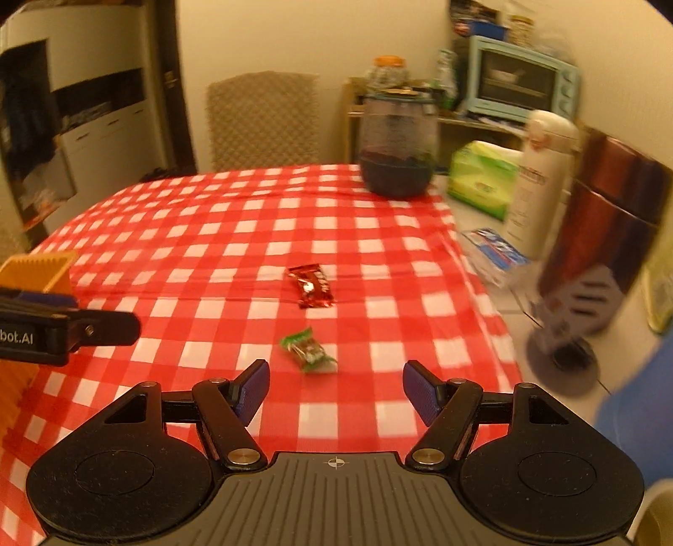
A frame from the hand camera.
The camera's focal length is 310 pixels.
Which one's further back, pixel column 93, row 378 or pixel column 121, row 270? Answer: pixel column 121, row 270
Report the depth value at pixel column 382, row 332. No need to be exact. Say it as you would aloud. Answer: twenty-seven centimetres
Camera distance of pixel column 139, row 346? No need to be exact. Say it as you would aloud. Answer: twenty-six centimetres
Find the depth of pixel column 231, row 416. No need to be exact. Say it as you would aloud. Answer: seven centimetres
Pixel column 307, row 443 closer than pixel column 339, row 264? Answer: yep
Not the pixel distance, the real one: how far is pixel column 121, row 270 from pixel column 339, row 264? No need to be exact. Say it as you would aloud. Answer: twenty-nine centimetres
